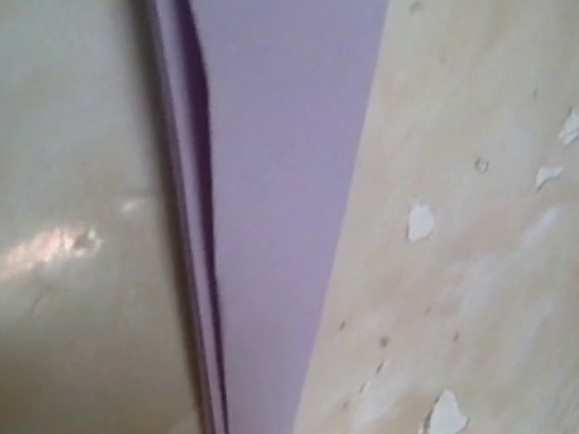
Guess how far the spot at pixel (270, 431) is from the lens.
9 cm.
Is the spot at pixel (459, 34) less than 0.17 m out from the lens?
Yes.
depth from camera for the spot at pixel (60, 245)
6 cm.
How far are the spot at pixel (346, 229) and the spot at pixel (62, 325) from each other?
4 cm.
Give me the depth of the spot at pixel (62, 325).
6 cm.
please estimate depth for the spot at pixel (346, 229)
9 cm.
